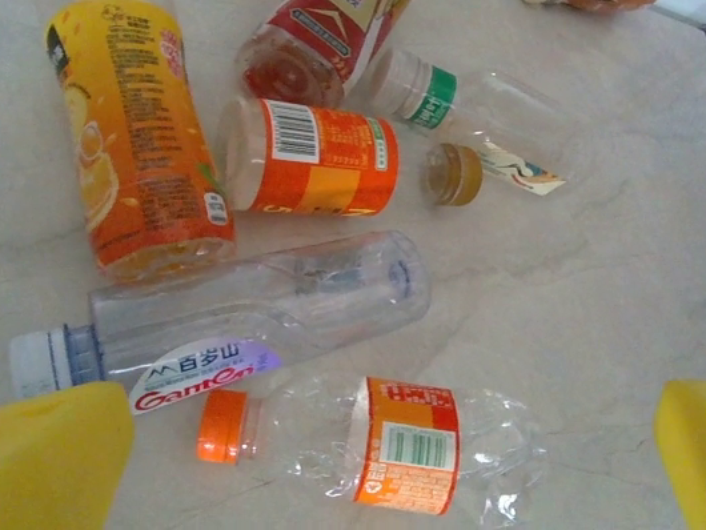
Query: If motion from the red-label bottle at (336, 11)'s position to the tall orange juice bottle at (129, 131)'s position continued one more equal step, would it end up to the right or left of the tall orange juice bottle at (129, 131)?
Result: left
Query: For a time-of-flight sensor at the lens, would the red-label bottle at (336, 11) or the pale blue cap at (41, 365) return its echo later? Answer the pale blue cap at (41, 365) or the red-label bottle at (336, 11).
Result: the red-label bottle
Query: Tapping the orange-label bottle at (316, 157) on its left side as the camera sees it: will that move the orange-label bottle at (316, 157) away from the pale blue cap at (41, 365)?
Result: yes
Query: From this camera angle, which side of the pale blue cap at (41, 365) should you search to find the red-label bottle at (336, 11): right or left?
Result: right
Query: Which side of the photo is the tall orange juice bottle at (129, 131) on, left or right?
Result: left
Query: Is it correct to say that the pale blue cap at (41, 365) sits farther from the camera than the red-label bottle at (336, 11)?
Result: no
